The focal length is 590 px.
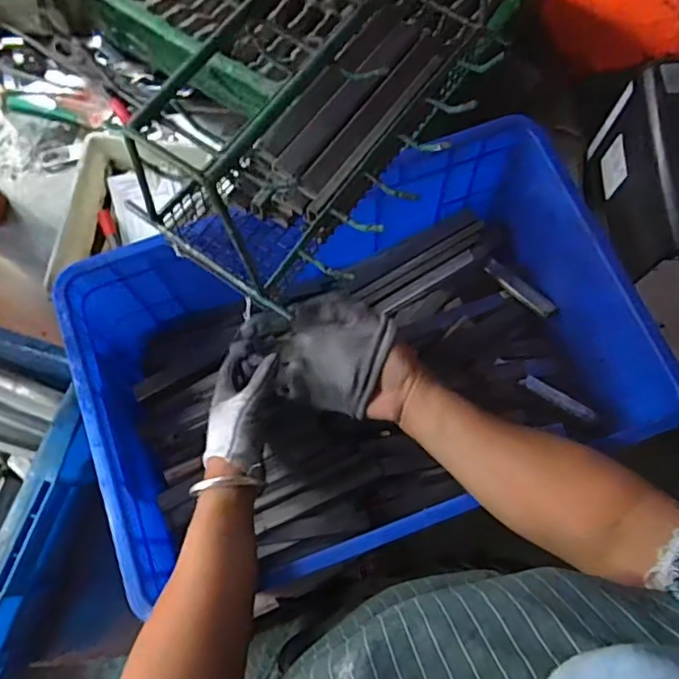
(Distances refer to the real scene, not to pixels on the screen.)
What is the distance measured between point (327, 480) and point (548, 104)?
23.92 inches

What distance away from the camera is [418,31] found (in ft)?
1.674

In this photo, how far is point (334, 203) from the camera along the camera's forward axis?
0.451 metres

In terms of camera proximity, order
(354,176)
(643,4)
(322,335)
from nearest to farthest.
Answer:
(354,176) → (322,335) → (643,4)

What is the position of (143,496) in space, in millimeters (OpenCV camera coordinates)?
(-187, 150, 556)

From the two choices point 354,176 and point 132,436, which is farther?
point 132,436

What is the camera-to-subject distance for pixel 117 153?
0.828m

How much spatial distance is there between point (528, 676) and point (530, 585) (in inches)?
2.58

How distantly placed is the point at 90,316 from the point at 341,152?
319 millimetres

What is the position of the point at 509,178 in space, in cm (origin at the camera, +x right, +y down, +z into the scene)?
(19.5, -18.2, 68.6)

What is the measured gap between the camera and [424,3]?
0.501 meters

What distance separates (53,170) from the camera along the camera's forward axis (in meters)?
0.865

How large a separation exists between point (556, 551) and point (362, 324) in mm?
236

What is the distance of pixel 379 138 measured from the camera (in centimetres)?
47.3

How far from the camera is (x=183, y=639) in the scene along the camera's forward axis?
405 mm

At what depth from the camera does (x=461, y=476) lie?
1.584ft

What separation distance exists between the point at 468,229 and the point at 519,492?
340mm

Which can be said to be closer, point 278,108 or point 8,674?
point 278,108

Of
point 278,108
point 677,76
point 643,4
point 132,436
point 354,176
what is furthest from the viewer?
point 643,4

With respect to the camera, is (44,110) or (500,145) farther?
(44,110)

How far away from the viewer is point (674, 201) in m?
0.650

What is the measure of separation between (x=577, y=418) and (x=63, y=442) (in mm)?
533

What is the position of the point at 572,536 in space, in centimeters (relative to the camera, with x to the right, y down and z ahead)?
(16.9, 14.3, 42.1)
